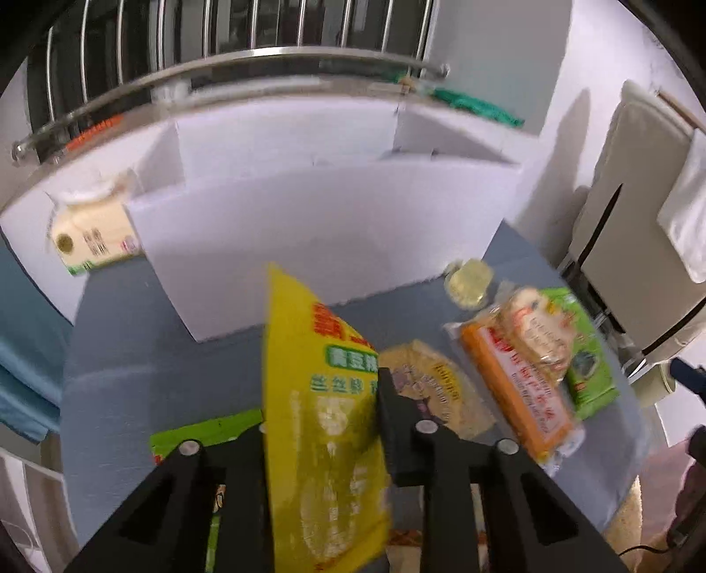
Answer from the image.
Which of the two, the surface at (536, 125) or the surface at (232, 189), is further from the camera? -> surface at (536, 125)
Which one's nearer, the surface at (257, 137) or the surface at (127, 376)? -> surface at (127, 376)
Depth to the surface at (501, 350), please. Use mm. Number only. -> 189
Between the surface at (154, 263) and the surface at (479, 432), what's closest to the camera? -> surface at (154, 263)
Next, the distance between the surface at (479, 432) and the surface at (127, 376). Use mm. Number only. -> 259
